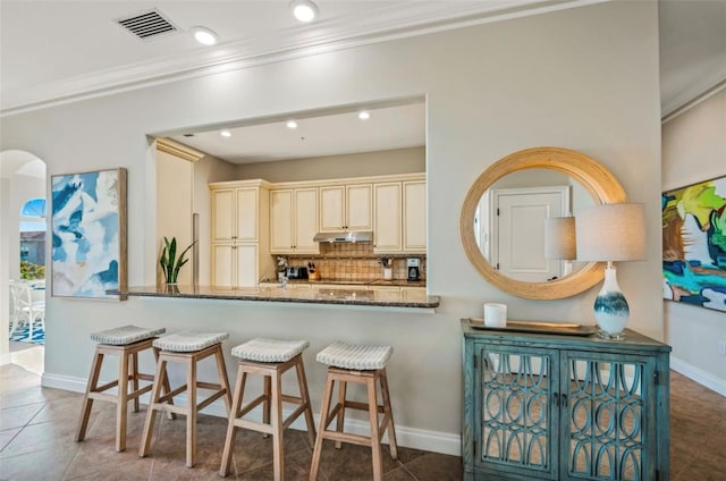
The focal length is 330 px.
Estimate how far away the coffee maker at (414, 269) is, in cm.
472.7
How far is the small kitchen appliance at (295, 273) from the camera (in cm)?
514.8
